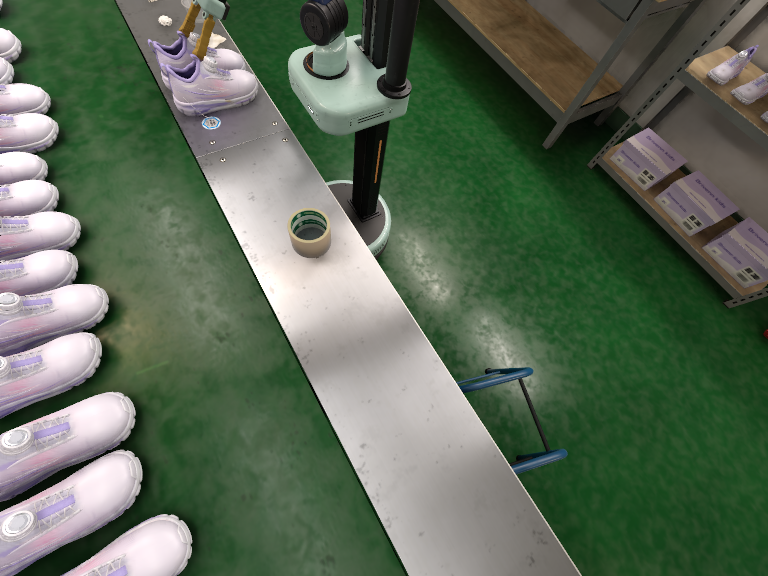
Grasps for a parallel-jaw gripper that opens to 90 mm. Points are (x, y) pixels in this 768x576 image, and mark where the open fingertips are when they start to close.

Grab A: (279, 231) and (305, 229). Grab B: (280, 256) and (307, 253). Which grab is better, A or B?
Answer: A

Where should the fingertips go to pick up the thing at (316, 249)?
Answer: [[290, 243], [331, 239]]

